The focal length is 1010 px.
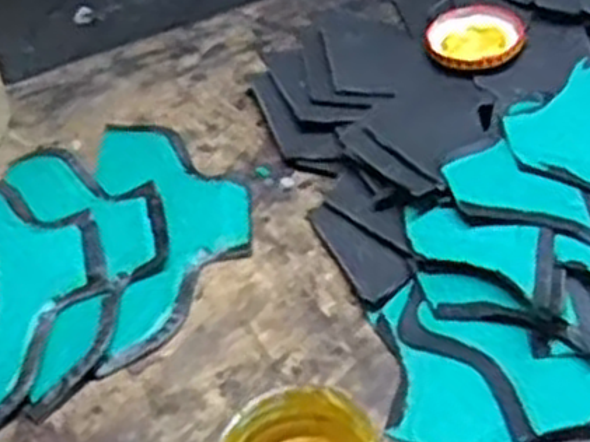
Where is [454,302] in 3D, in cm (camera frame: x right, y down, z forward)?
(8.0, 4.0, 49.9)

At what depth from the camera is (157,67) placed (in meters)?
0.69

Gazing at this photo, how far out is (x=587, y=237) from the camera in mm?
484

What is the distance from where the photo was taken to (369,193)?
55.8 centimetres

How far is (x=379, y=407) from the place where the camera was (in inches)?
18.66

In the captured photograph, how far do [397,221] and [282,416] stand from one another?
196mm

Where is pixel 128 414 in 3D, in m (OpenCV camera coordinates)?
(-0.075, 0.089, 0.495)

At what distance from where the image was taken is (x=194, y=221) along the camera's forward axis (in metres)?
0.57

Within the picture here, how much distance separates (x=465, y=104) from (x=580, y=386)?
19.7cm

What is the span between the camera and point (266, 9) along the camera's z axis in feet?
2.37

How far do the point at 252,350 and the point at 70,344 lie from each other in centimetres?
8.8

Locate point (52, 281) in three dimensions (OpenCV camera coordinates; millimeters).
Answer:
(-122, 30, 546)

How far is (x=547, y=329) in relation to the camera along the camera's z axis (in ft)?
1.54

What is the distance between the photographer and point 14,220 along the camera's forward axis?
1.922ft

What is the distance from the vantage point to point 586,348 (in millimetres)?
456
